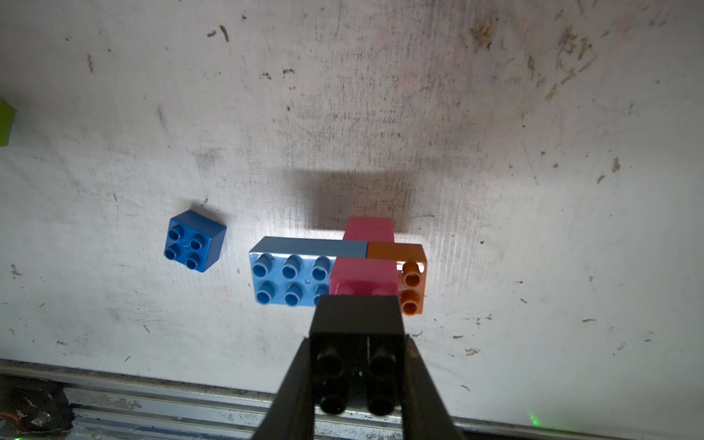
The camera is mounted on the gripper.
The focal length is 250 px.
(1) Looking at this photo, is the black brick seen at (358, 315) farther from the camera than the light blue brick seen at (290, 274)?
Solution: No
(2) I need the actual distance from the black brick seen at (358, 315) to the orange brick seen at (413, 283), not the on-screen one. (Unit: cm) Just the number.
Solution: 5.1
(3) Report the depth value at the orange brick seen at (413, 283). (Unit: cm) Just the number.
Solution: 12.6
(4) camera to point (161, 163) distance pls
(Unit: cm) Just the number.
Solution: 18.2
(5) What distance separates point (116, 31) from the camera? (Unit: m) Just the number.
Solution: 0.158
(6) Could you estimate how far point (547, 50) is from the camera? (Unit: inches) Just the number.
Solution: 5.8
